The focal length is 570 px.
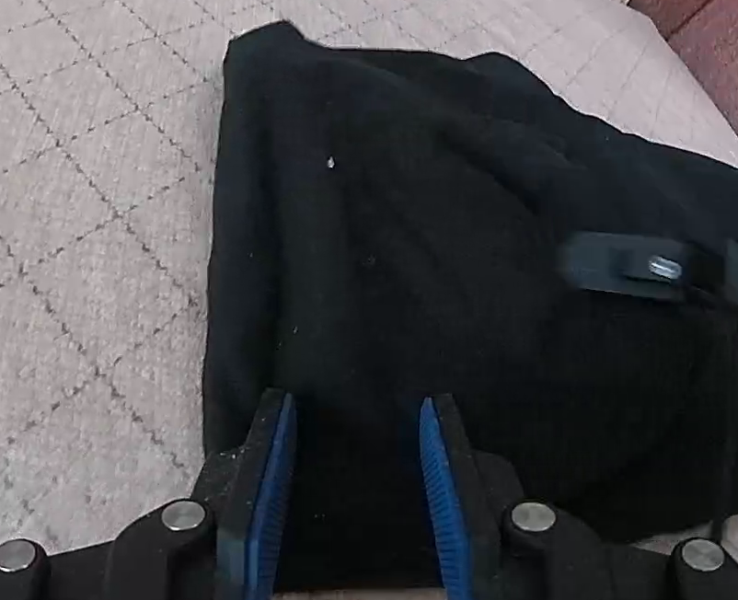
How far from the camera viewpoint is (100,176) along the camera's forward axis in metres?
0.16

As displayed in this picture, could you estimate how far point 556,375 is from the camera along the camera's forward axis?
145 mm

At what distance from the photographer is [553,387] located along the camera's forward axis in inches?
5.69

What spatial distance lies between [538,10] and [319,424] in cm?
43.0

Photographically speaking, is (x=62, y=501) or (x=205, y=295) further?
(x=205, y=295)

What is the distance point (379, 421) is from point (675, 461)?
0.338ft

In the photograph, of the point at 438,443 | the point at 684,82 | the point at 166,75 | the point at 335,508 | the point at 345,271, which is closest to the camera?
the point at 438,443

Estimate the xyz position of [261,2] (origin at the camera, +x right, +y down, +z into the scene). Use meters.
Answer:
(-0.055, -0.151, 0.256)

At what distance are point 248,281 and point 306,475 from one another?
0.167 ft

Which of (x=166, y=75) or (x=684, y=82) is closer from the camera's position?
(x=166, y=75)

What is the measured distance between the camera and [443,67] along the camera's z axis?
0.24 metres

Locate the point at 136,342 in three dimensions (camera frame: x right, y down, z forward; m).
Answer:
(-0.059, 0.012, 0.136)

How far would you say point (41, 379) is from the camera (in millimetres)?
118

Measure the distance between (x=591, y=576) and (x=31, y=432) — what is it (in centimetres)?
11.5

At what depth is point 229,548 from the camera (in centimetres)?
7.3

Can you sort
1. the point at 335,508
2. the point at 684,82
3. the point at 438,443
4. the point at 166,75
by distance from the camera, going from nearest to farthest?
the point at 438,443
the point at 335,508
the point at 166,75
the point at 684,82

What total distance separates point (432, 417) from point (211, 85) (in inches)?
6.32

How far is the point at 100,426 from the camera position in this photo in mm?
119

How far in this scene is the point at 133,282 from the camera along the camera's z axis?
0.14 m

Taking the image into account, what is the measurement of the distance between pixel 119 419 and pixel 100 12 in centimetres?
18.3

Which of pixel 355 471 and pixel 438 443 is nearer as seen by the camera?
pixel 438 443

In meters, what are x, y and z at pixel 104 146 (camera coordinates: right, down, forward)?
(-0.087, -0.049, 0.167)

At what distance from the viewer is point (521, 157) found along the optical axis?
18.1cm
